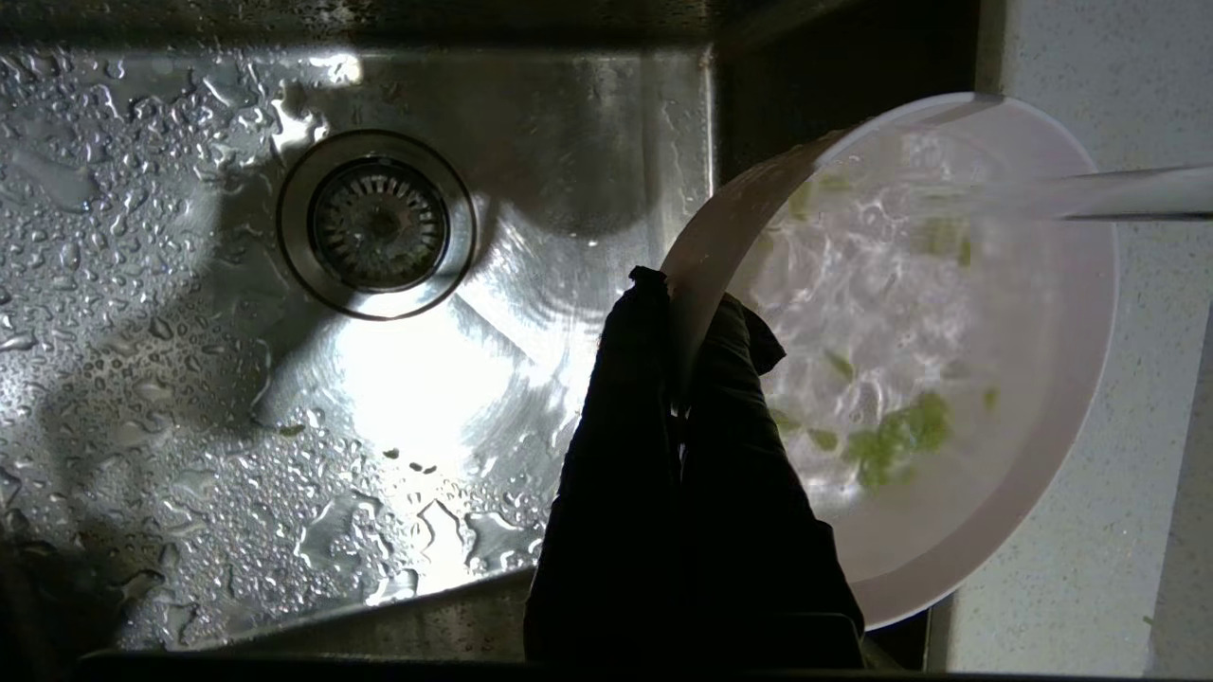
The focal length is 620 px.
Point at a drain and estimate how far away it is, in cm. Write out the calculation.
Position in the image: (376, 224)
Edges: (278, 230), (473, 219)
Apparent size = √((473 − 278)² + (230 − 219)²) = 195 px
Real size ≈ 11.6 cm
Depth = focal length × real size / apparent size = 620 × 11.6 / 195 = 36.9 cm
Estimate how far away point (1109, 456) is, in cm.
34.9
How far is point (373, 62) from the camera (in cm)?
35.9
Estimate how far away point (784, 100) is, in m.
0.350
